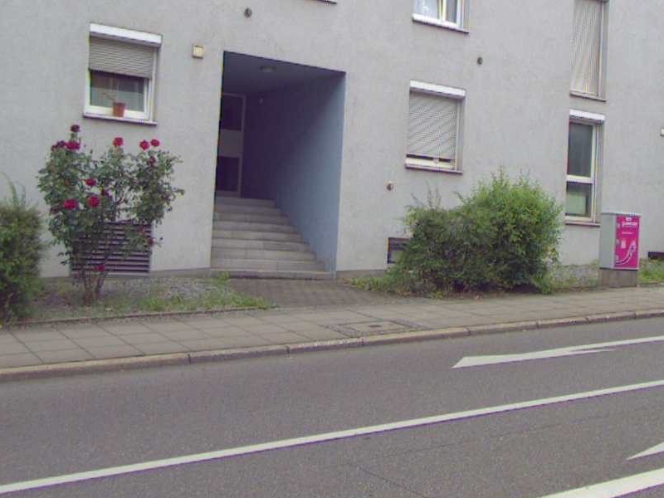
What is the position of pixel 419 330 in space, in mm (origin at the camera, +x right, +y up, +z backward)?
(1042, -936, -9985)

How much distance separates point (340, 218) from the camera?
14984 mm

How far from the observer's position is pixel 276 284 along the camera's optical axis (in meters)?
13.0

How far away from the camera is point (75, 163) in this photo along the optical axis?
1129 cm

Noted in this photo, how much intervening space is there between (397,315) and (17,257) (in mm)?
4671

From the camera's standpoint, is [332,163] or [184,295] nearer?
[184,295]

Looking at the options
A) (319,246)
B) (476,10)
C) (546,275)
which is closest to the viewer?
(546,275)

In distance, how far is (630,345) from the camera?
897cm

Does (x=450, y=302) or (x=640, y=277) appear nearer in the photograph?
(x=450, y=302)

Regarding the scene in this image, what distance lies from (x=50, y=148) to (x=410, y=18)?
25.5 ft

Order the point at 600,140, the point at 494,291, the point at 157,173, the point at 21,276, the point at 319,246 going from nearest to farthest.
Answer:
the point at 21,276
the point at 157,173
the point at 494,291
the point at 319,246
the point at 600,140

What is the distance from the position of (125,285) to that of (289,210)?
5.12 meters

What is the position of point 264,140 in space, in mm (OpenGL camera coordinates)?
(-1441, 2225, -17243)

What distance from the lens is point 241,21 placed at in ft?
44.8

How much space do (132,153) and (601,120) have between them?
480 inches

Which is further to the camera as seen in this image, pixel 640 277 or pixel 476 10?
pixel 476 10

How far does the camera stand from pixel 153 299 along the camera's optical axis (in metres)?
10.7

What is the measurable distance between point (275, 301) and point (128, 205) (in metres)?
2.47

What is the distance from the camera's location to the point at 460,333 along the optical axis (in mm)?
9892

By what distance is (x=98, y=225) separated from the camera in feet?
41.1

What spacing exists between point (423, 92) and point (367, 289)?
4.98 m

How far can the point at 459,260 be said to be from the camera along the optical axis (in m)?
13.1

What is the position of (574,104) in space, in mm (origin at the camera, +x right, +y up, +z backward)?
(5398, 3101, -18252)
